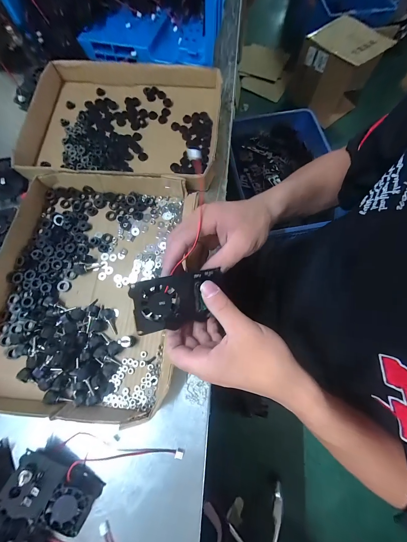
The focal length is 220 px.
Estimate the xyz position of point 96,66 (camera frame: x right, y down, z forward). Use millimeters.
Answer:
(-192, -367, 392)

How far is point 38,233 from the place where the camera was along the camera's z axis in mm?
324

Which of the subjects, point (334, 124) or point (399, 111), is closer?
point (399, 111)

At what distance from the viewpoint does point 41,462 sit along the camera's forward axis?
237mm

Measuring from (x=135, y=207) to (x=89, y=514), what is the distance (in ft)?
1.236

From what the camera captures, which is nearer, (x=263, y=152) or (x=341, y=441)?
(x=341, y=441)

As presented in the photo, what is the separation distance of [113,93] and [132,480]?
591mm

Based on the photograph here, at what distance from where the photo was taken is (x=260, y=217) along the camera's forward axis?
9.37 inches

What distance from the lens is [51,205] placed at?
1.124 ft

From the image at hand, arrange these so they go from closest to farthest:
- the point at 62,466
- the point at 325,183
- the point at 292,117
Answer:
the point at 62,466
the point at 325,183
the point at 292,117

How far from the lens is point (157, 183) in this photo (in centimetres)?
32.9

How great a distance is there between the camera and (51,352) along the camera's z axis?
0.847ft

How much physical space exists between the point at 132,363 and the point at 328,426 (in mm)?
219

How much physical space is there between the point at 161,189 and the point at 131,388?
0.280m

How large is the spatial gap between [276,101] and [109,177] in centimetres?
157.5

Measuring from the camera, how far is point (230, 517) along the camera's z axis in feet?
2.569

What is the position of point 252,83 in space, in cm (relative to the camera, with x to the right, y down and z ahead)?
(32.0, -123.6, 143.6)

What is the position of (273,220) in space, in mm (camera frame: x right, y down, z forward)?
(82, -60, 256)

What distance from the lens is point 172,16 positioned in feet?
1.497

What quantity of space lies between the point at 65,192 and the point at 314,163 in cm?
38.8

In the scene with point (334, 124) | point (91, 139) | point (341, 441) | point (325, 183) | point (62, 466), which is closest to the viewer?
point (341, 441)

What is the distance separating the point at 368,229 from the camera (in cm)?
28.9

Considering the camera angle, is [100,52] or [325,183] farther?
[100,52]
